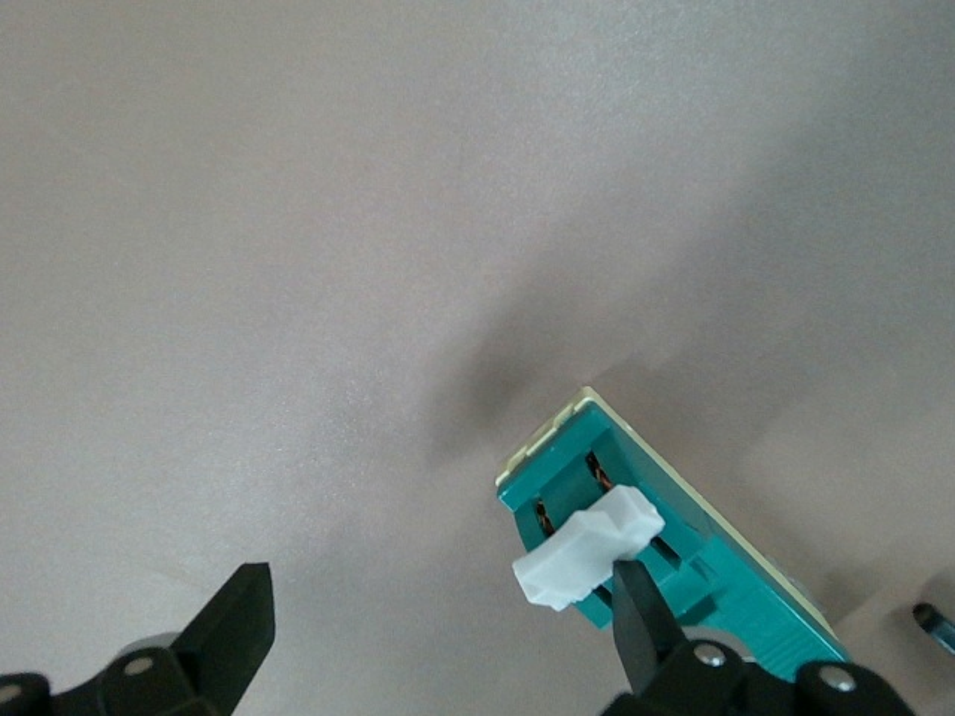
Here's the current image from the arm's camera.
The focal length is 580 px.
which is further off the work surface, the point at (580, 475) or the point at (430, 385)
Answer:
the point at (580, 475)
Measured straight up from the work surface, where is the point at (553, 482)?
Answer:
2.7 centimeters
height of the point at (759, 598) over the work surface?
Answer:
3.3 centimeters
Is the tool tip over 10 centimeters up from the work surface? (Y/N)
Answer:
N
